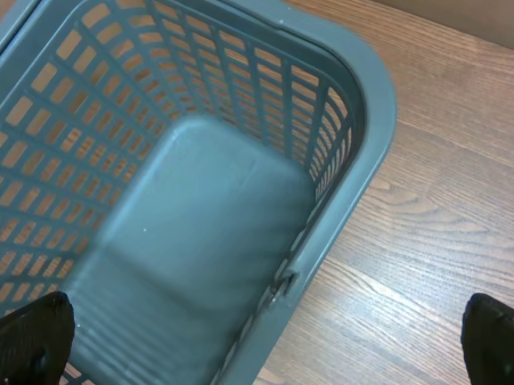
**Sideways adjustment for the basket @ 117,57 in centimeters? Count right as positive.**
-14.2

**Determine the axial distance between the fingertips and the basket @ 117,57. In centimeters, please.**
30.5

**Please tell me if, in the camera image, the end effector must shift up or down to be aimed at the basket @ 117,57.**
up

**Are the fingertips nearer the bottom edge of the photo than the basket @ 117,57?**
yes

